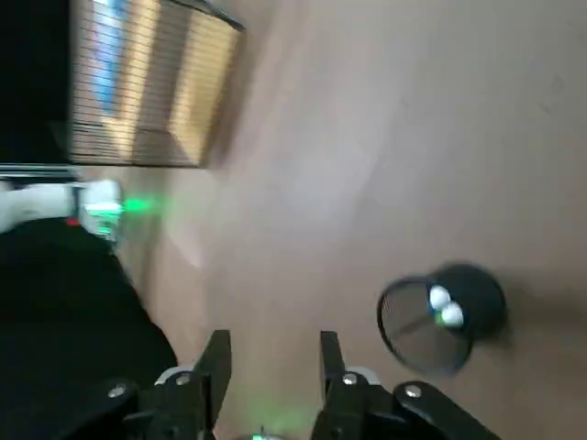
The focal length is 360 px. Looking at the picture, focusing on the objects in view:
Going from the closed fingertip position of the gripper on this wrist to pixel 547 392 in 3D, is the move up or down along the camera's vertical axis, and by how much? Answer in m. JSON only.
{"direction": "down", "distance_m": 0.103}

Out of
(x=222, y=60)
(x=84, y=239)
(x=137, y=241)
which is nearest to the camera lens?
(x=222, y=60)

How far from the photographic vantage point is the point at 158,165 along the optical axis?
0.730 m

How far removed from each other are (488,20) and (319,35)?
23.2 cm

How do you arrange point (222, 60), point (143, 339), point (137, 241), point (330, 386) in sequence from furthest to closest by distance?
point (137, 241) → point (143, 339) → point (222, 60) → point (330, 386)

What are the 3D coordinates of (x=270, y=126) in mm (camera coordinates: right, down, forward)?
(-41, -159, 595)

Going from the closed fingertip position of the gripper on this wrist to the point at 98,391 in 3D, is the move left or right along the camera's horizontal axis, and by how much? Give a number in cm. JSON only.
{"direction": "left", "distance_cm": 4.7}

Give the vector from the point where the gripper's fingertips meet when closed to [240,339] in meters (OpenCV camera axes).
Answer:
(-0.099, 0.181, 0.552)

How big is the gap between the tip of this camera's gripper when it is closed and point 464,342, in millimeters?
231

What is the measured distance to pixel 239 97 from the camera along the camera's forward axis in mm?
652

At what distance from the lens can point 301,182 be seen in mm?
548

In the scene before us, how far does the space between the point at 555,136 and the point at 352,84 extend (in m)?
0.242

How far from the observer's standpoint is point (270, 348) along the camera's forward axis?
636 millimetres

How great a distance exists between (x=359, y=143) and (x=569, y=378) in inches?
12.73

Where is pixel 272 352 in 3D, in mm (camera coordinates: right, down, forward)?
(-39, 233, 629)

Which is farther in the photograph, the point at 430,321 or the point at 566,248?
the point at 430,321

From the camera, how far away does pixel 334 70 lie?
48.4cm

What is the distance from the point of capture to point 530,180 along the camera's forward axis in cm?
32.2

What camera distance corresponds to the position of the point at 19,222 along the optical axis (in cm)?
105.4

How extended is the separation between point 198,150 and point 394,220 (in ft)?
1.603

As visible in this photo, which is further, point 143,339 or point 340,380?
point 143,339

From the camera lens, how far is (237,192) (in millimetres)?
682

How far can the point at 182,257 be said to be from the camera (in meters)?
0.884

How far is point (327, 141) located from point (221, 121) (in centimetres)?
29.3

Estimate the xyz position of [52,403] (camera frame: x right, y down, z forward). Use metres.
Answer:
(-0.563, 0.425, 0.821)

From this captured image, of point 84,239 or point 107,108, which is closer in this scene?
point 107,108

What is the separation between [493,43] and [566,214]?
174 mm
